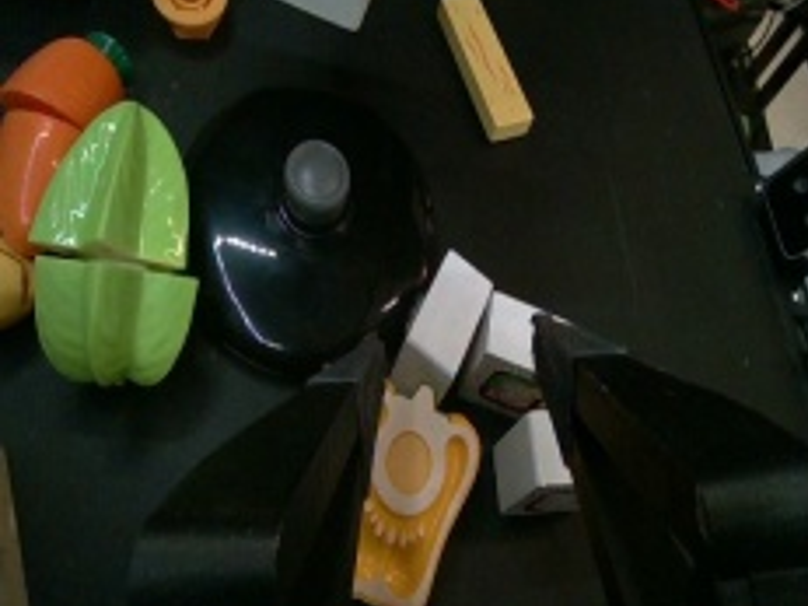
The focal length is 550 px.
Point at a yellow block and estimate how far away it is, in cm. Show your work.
Location: (487, 64)
Edges: (463, 74), (505, 56)
Size in the image = sqrt((505 - 463)^2 + (74 - 56)^2) = 46 px
True size: about 2.8 cm
Depth = focal length * true size / size in the image = 550 * 2.8 / 46 = 33.5 cm
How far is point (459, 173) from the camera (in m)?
0.30
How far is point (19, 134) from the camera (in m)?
0.19
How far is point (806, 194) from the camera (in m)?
0.33
